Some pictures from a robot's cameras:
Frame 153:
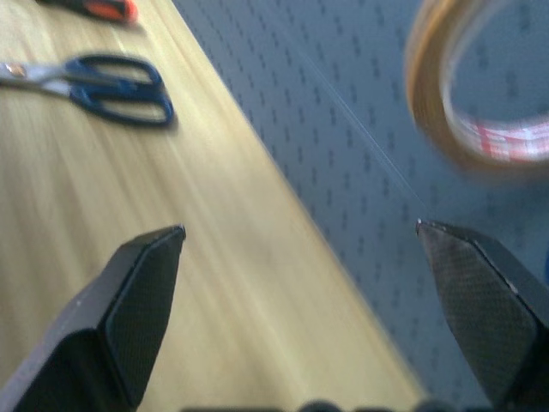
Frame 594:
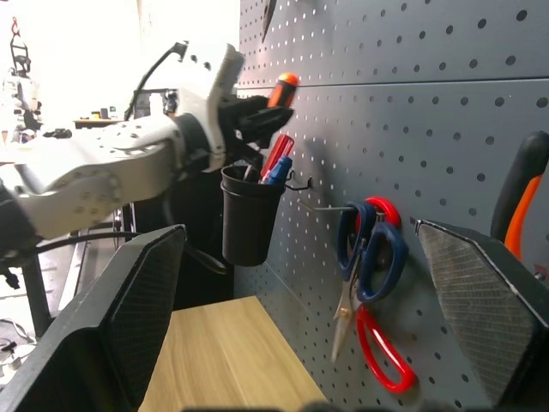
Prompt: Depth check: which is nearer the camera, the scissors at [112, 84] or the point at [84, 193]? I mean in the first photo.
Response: The point at [84, 193]

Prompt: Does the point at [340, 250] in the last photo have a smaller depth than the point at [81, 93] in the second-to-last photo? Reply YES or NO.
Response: NO

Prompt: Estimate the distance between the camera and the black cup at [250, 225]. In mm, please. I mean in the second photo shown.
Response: Around 415 millimeters

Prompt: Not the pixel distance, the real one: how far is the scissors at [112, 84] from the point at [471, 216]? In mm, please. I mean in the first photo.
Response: Around 288 millimeters

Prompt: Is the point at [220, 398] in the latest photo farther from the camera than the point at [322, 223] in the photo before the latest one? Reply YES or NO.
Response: YES

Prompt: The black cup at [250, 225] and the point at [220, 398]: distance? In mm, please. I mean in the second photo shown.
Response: Around 227 millimeters

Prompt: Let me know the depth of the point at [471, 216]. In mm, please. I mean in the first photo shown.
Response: Around 217 millimeters

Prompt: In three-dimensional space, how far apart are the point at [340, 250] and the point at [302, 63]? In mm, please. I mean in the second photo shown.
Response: Around 235 millimeters

